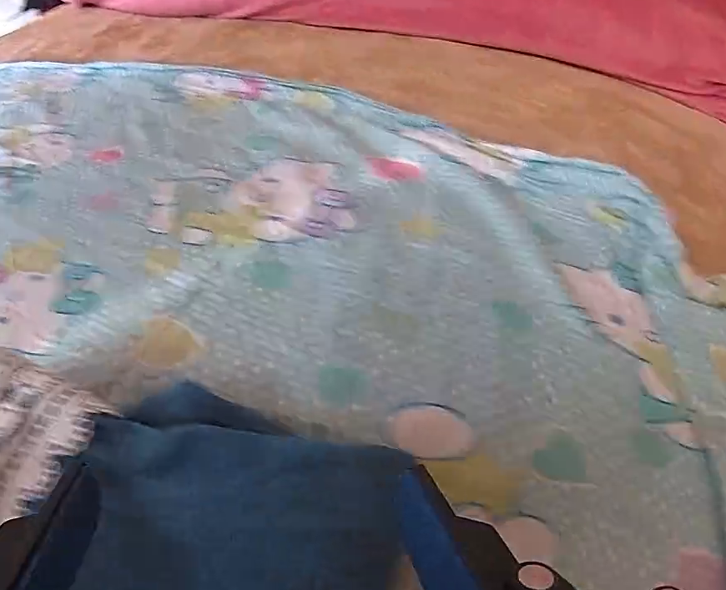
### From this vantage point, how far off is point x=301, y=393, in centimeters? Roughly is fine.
Roughly 20 centimeters from the viewpoint.

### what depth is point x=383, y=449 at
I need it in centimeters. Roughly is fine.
Point x=383, y=449 sits about 17 centimeters away.

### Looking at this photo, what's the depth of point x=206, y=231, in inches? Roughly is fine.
Looks like 11 inches.

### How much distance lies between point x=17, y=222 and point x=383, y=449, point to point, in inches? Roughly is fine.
About 11 inches, straight-line.

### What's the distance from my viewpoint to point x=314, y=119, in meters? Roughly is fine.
About 0.37 meters from the camera.

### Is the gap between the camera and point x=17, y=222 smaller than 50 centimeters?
Yes

